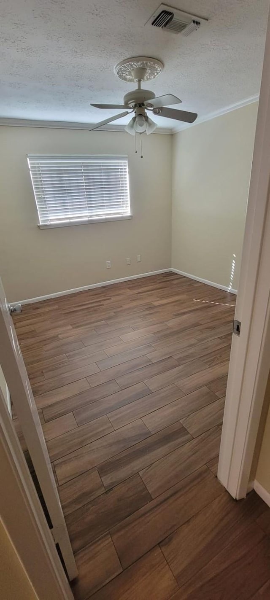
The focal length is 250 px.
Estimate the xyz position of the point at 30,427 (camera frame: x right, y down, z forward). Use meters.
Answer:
(-0.30, 0.37, 0.71)

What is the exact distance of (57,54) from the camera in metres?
1.74

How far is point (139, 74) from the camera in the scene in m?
2.04

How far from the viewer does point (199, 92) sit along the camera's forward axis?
2545 millimetres

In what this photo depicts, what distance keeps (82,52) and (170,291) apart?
9.42ft

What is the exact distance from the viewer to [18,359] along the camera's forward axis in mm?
772

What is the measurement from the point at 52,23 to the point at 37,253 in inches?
102

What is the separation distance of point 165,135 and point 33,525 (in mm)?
4875

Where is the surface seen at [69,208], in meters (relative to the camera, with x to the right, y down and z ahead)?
(-0.99, -1.39, 3.72)

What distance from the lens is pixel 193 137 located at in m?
3.75

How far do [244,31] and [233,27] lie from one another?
0.10m

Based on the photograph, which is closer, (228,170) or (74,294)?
(228,170)

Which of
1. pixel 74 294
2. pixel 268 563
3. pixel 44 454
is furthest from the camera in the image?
pixel 74 294

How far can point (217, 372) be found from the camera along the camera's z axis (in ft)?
6.82

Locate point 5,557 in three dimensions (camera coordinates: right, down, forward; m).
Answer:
(-0.27, 0.54, 0.52)

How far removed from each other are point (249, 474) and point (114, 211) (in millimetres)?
3804

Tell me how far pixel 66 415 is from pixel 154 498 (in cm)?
81

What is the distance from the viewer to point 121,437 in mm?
1578

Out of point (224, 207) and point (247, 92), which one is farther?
point (224, 207)

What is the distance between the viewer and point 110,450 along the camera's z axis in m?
1.50

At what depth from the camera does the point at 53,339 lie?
2.79 m

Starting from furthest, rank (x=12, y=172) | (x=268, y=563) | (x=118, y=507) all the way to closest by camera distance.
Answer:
(x=12, y=172) > (x=118, y=507) > (x=268, y=563)

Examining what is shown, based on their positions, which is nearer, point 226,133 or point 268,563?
point 268,563
